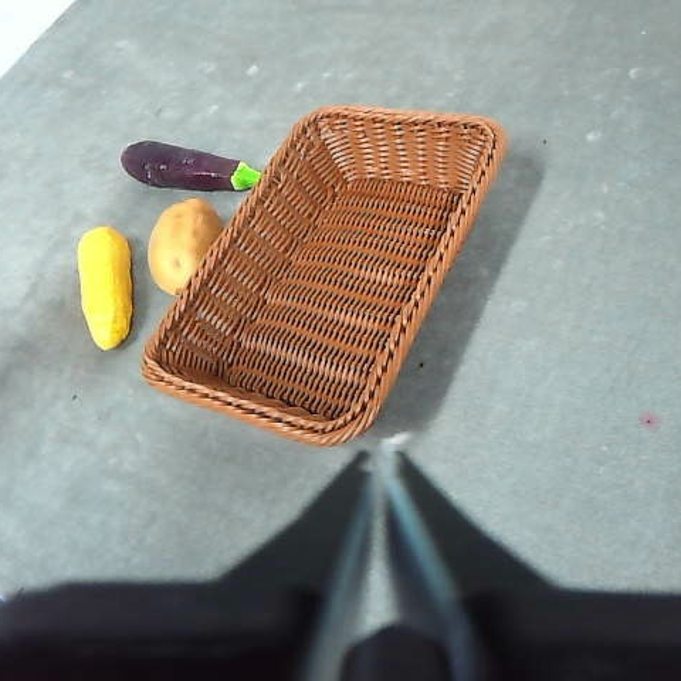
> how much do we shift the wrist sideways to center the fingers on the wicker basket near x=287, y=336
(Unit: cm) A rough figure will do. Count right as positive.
-8
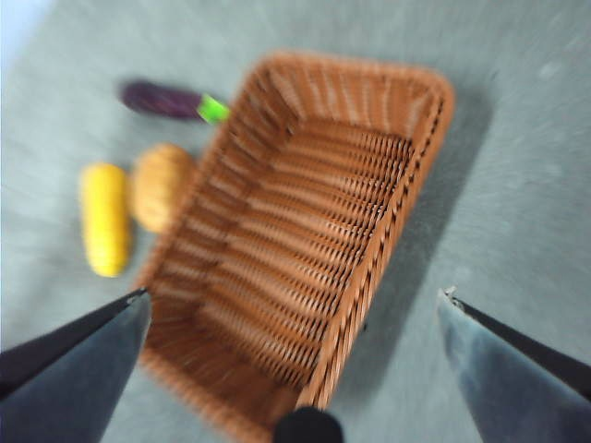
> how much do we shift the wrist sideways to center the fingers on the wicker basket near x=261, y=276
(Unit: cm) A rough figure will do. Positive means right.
-4
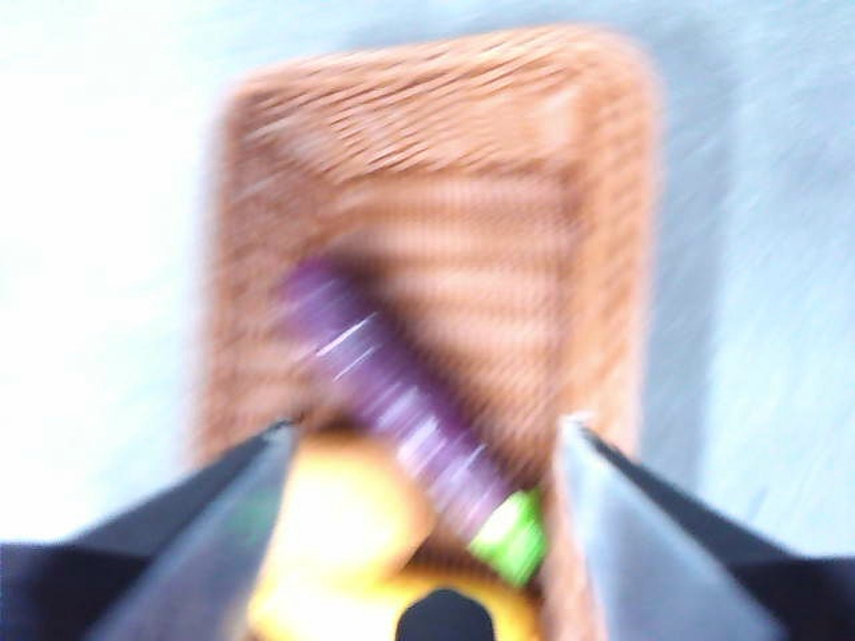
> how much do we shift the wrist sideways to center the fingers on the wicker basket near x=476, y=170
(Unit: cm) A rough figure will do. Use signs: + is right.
+2
